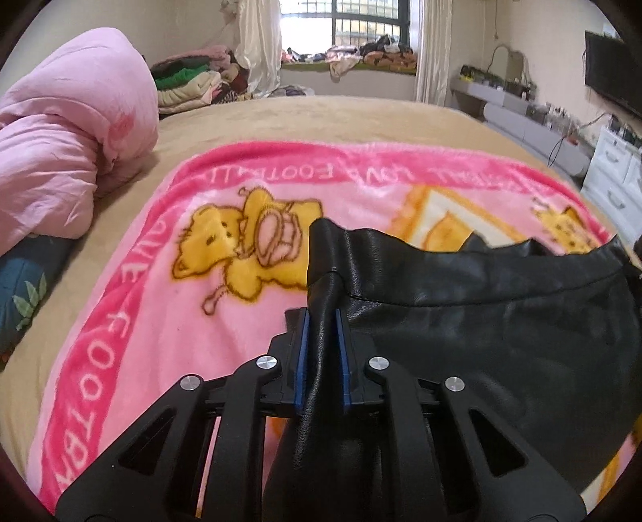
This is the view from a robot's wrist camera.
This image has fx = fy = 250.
Under 100 cm from the camera, pixel x=409, y=90?
No.

Depth reading at pixel x=349, y=182? In centimetres, please.
38.2

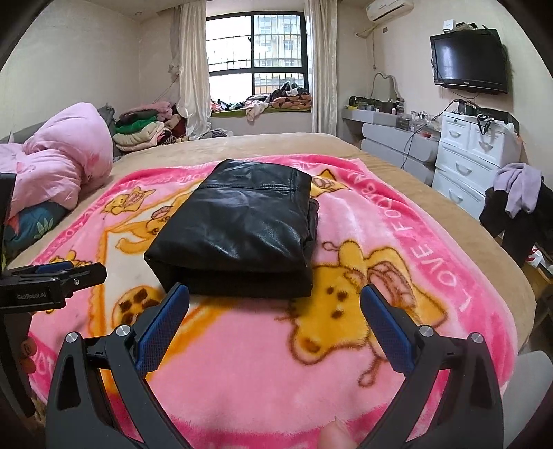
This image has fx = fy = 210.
Under 170 cm from the camera, pixel x=162, y=162?
Yes.

Depth reading at pixel x=123, y=329? In centimetres, please.
6.1

